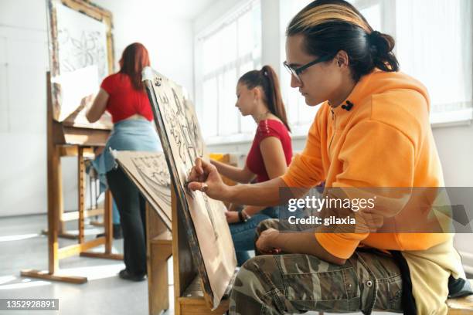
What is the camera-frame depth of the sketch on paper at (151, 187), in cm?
126.7
